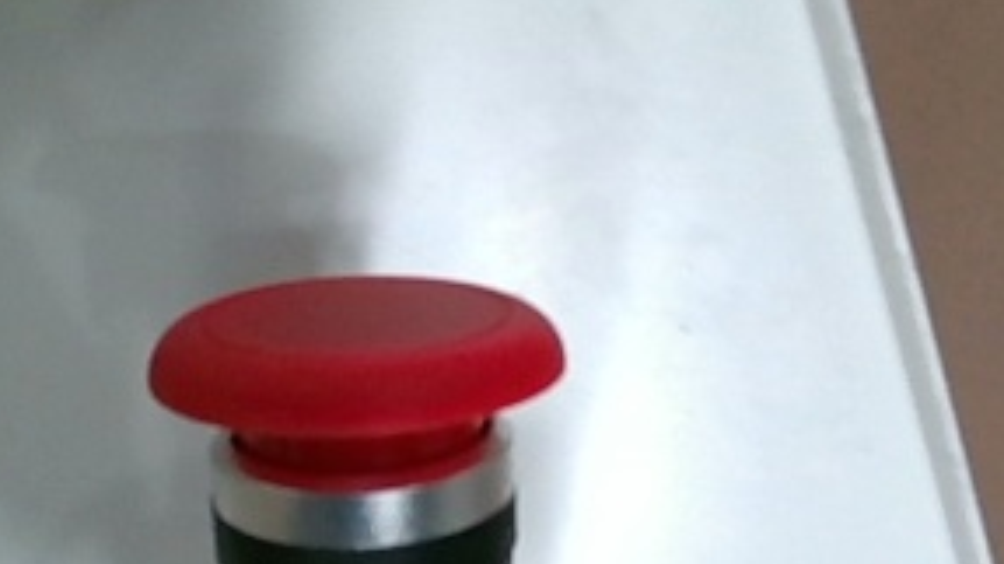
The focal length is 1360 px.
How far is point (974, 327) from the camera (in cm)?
35.8
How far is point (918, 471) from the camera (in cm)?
23.2
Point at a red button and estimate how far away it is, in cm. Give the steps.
Location: (355, 383)
Edge pixels: (152, 383), (550, 383)
Apparent span = 550 − 152 = 398 px
Actual span ≈ 4.0 cm
Distance = focal length × actual span / apparent span = 1360 × 4.0 / 398 = 13.7 cm
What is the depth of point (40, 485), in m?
0.192
